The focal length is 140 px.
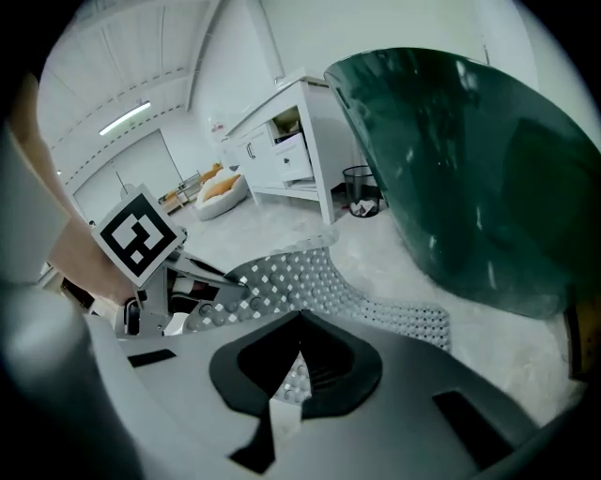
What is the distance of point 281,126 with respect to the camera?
747 mm

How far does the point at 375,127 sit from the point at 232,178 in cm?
178.3

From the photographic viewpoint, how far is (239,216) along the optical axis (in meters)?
1.344

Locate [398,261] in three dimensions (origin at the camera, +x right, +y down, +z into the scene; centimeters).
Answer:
(40.1, 7.8, 52.3)

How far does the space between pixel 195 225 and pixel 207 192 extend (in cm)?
46.6

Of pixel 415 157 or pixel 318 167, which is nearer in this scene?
pixel 415 157

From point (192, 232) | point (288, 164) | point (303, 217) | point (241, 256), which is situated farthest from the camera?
point (192, 232)

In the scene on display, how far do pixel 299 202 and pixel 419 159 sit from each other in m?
1.052

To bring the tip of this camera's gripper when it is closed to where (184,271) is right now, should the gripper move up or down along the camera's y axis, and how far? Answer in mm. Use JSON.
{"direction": "up", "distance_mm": 22}

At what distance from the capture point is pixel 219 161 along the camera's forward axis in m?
3.150

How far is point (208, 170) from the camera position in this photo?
11.312ft

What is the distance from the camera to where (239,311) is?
19.2 centimetres

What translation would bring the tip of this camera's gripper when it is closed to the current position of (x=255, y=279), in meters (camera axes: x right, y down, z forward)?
(-0.065, 0.006, 0.107)

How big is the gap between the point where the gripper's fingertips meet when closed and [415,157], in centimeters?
33.4

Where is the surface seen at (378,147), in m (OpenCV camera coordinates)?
(0.185, -0.228, 0.280)

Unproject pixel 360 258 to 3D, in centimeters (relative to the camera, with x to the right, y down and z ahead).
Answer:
(25.4, 7.0, 59.2)

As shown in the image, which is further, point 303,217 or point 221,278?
point 303,217

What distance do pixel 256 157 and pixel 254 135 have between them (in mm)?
171

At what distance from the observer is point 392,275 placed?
0.484 m

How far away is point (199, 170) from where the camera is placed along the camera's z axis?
3372mm

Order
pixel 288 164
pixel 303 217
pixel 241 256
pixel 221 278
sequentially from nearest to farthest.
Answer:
pixel 221 278 < pixel 288 164 < pixel 241 256 < pixel 303 217

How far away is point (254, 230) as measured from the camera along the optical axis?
1031 millimetres

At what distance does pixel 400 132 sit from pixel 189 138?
197.80 inches

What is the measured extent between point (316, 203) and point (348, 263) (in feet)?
2.195

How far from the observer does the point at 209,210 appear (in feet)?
4.908

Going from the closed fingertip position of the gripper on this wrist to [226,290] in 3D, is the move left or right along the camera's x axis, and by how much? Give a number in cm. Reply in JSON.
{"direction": "left", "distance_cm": 9.0}

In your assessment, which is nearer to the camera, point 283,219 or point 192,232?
point 283,219
